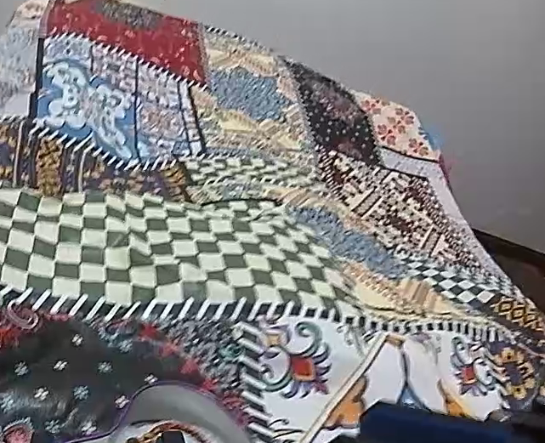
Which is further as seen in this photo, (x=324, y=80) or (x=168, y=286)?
(x=324, y=80)

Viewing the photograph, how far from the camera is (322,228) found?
431mm

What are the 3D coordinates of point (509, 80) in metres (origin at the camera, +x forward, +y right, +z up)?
(1.772, 0.915, 0.544)

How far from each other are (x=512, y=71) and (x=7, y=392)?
1980 mm

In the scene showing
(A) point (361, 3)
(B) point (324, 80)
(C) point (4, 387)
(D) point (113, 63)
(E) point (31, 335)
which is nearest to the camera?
(C) point (4, 387)

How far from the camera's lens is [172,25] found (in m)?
0.781

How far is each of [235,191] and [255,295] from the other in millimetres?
204

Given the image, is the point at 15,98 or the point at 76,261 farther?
the point at 15,98

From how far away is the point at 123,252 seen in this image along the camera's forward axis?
304mm

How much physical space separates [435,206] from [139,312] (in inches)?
24.68

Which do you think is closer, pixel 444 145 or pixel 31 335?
pixel 31 335

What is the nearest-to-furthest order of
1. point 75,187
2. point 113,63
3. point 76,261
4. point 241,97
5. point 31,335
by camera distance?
1. point 31,335
2. point 76,261
3. point 75,187
4. point 113,63
5. point 241,97

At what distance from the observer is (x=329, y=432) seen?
0.266 metres

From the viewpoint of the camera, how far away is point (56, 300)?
0.258 m

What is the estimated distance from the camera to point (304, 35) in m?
1.549

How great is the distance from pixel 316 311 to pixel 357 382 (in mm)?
49

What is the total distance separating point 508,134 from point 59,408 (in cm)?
204.4

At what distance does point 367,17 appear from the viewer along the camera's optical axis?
1550 mm

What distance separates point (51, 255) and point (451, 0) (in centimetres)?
167.3

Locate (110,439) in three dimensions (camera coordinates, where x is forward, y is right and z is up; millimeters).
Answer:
(182, -60, -84)

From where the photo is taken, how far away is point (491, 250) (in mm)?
2215

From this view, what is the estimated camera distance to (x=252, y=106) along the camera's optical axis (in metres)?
0.754

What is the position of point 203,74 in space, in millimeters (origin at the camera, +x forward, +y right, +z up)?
(748, -91, 217)
